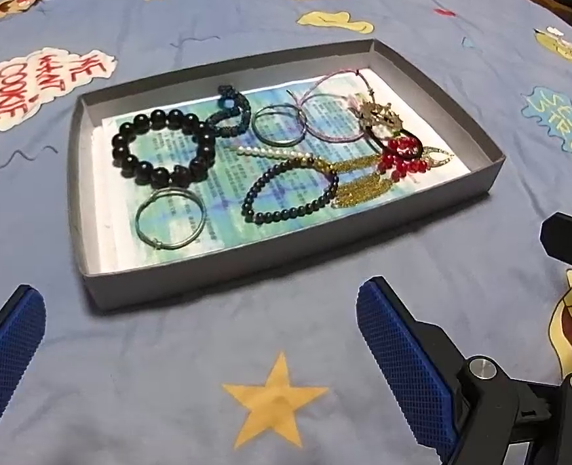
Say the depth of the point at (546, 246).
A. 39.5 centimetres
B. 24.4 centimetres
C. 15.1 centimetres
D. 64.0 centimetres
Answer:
C. 15.1 centimetres
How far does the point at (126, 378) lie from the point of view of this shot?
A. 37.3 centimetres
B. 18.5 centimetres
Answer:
B. 18.5 centimetres
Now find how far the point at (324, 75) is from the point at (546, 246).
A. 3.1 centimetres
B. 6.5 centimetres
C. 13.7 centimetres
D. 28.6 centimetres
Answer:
D. 28.6 centimetres
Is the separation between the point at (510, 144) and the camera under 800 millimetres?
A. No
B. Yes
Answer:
B. Yes
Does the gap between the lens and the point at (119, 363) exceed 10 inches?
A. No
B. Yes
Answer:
A. No
